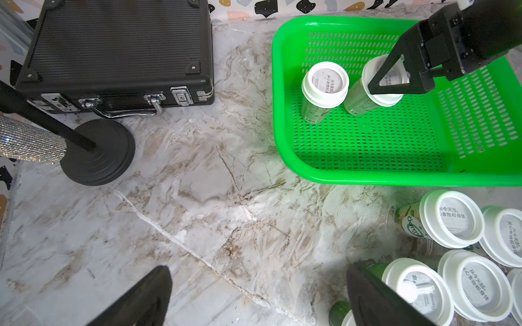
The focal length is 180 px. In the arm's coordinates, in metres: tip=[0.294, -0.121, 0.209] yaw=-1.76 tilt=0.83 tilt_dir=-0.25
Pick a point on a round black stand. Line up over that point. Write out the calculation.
Round black stand: at (97, 152)
Spot straight below the gripper: (250, 251)
Gap right in the picture: about -0.250 m
Gap up in the picture: about 0.141 m
Picture right, in the arm's axes = (cos(yaw), sin(yaw)) = (cos(-1.76), sin(-1.76)) = (-0.188, -0.982)
Picture up, in the arm's axes = (-sin(yaw), cos(yaw)) = (0.982, -0.188)
Move = gap right * picture right + gap up * picture up = -0.250 * (-0.188, -0.982) + 0.141 * (0.982, -0.188) = (0.185, 0.219) m
New position = tip + move = (0.294, -0.121) + (0.185, 0.219) = (0.479, 0.098) m
Length of the move = sqrt(0.185^2 + 0.219^2) = 0.287 m
Lined up already (within 0.02 m)? 0.287 >= 0.02, so no
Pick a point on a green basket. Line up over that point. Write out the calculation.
Green basket: at (367, 178)
Spot straight below the gripper: (250, 251)
Gap right in the picture: about 0.136 m
Gap up in the picture: about 0.079 m
Picture right, in the arm's axes = (cos(yaw), sin(yaw)) = (cos(-1.76), sin(-1.76)) = (-0.188, -0.982)
Picture up, in the arm's axes = (-sin(yaw), cos(yaw)) = (0.982, -0.188)
Move = gap right * picture right + gap up * picture up = 0.136 * (-0.188, -0.982) + 0.079 * (0.982, -0.188) = (0.052, -0.148) m
New position = tip + move = (0.294, -0.121) + (0.052, -0.148) = (0.346, -0.269) m
Length of the move = sqrt(0.052^2 + (-0.148)^2) = 0.157 m
Lined up already (within 0.02 m)? 0.157 >= 0.02, so no
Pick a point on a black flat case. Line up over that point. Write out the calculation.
Black flat case: at (118, 51)
Spot straight below the gripper: (250, 251)
Gap right in the picture: about -0.225 m
Gap up in the picture: about 0.295 m
Picture right, in the arm's axes = (cos(yaw), sin(yaw)) = (cos(-1.76), sin(-1.76)) = (-0.188, -0.982)
Picture up, in the arm's axes = (-sin(yaw), cos(yaw)) = (0.982, -0.188)
Move = gap right * picture right + gap up * picture up = -0.225 * (-0.188, -0.982) + 0.295 * (0.982, -0.188) = (0.332, 0.165) m
New position = tip + move = (0.294, -0.121) + (0.332, 0.165) = (0.626, 0.044) m
Length of the move = sqrt(0.332^2 + 0.165^2) = 0.371 m
Lined up already (within 0.02 m)? 0.371 >= 0.02, so no
